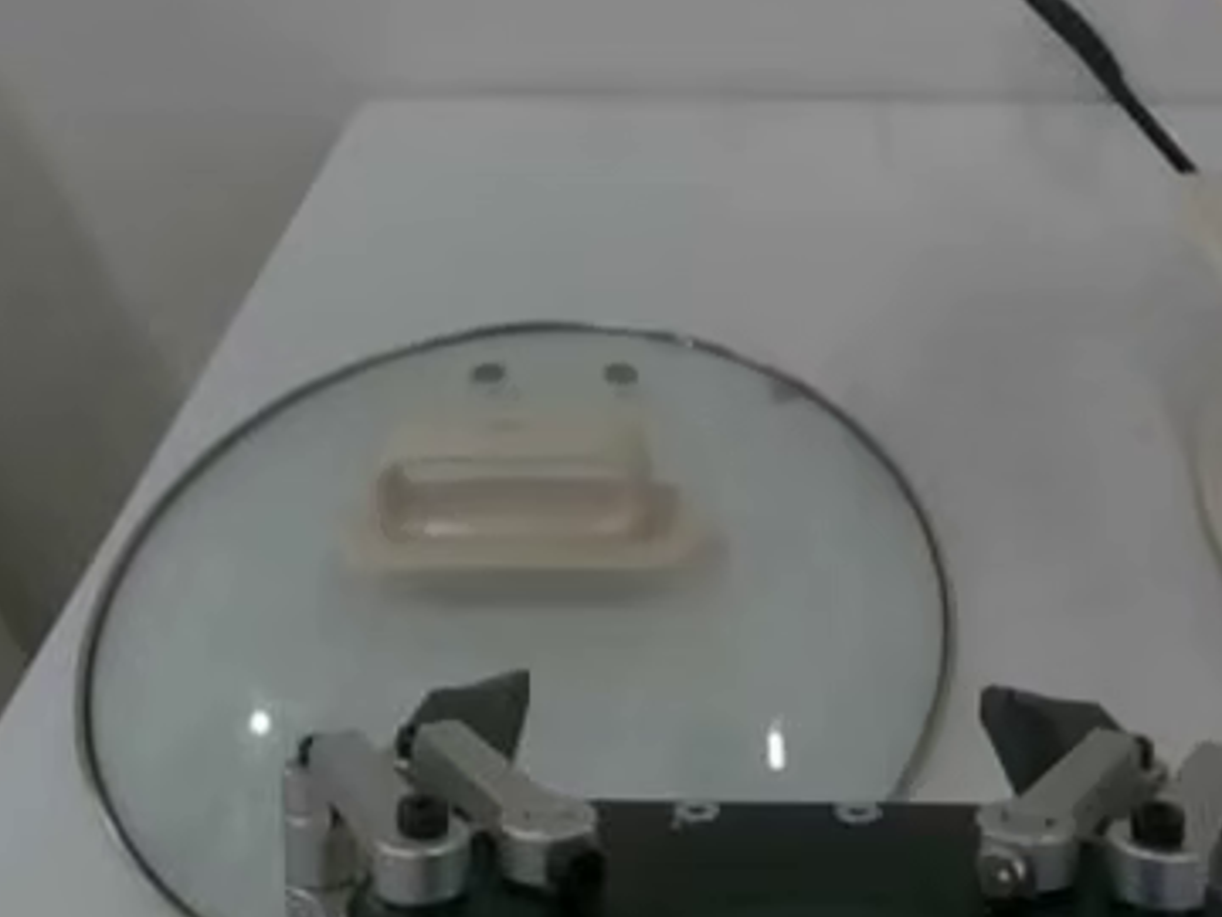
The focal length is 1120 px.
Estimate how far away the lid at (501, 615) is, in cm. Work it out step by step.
Actual size ≈ 27.9 cm
Edges: (82, 742), (911, 493)
Apparent size = √((911 − 82)² + (742 − 493)²) = 866 px
Depth = focal length × actual size / apparent size = 1120 × 27.9 / 866 = 36.1 cm
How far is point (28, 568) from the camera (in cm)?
91.3
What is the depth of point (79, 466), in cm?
83.7
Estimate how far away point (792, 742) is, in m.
0.329
